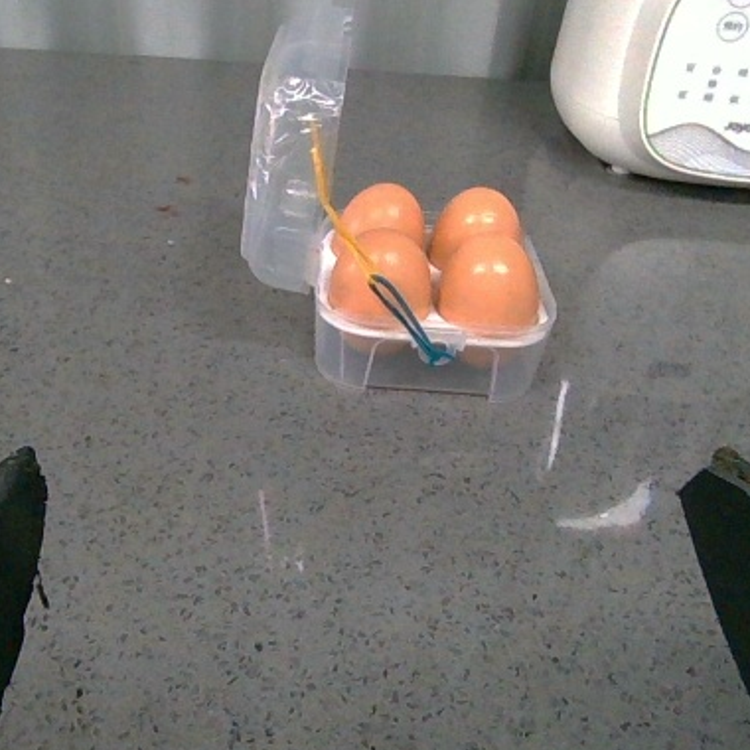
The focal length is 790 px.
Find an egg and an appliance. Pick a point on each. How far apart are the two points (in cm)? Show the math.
Egg: pixel (474, 212), depth ≈ 34.5 cm
Appliance: pixel (745, 28), depth ≈ 45.0 cm
Difference across the image ≈ 21.7 cm
Depth difference = 45.0 − 34.5 = 10.5 cm
Straight-line distance = √(difference across the image² + depth difference²) = √(21.7² + 10.5²) = 24.1 cm
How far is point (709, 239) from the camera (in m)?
0.468
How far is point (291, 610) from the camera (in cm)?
23.8
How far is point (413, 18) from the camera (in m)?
0.730
